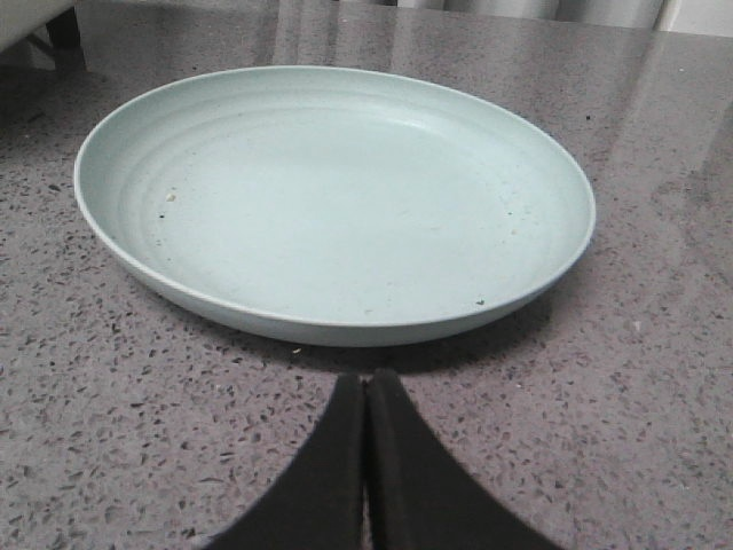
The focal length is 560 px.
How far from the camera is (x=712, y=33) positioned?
57.8 cm

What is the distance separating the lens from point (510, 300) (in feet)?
0.554

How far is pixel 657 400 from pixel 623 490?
4.0 centimetres

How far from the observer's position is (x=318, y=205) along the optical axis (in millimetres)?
245

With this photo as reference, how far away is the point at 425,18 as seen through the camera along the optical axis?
0.524 m

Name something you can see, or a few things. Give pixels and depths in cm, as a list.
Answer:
- pale green plate (333,195): 25.3 cm

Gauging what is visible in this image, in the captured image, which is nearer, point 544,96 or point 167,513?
point 167,513

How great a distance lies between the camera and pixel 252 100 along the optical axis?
29.4 cm

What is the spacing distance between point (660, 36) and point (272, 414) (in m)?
0.567

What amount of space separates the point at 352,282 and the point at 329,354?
35 millimetres

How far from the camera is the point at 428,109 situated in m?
0.307

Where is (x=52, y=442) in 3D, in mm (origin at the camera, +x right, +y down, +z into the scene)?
(-83, 47, 147)

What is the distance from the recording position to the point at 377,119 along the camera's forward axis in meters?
0.310

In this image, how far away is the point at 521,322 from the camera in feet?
0.665

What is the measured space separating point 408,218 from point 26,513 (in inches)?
6.62

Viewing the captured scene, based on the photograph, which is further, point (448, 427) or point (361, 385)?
point (448, 427)

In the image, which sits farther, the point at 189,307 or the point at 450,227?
the point at 450,227

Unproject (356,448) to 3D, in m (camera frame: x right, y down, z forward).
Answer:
(-0.002, 0.028, 0.084)
